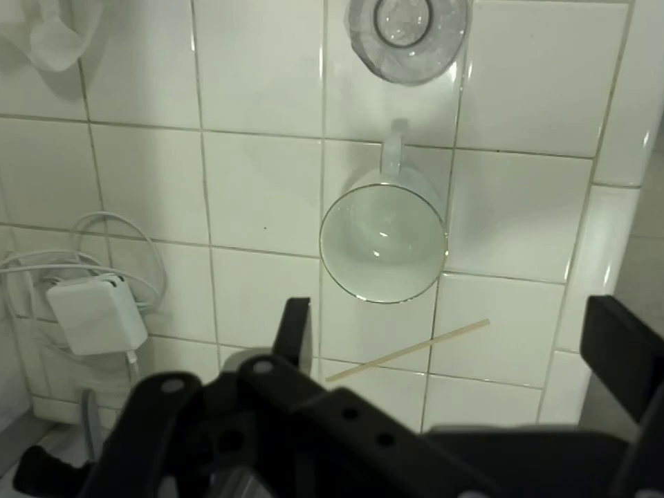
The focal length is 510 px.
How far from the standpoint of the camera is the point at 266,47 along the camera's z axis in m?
0.42

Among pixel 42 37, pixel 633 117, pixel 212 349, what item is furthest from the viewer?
pixel 212 349

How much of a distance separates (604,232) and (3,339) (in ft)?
2.10

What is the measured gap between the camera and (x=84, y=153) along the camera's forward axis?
19.69 inches

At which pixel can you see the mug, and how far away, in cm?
(383, 242), 38.3 cm

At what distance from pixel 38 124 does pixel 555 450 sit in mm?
544

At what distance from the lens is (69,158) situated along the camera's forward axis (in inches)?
19.92

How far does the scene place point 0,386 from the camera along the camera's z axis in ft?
1.99

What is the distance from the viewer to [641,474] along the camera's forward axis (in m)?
0.07

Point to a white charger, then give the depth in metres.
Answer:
(97, 315), 0.516 metres

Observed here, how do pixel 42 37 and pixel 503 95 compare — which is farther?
pixel 42 37

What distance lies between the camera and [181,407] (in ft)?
0.34

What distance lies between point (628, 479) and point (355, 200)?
0.960ft

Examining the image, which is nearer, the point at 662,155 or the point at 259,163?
the point at 259,163

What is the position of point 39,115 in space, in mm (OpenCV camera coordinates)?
(-276, -126, 496)

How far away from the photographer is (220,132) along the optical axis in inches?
18.09

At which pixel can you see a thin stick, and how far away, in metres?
[407,351], 0.491 metres

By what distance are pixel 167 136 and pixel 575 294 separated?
1.284 feet

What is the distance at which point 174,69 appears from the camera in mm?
449

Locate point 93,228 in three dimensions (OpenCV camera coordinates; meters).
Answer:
(-0.241, -0.021, 0.528)
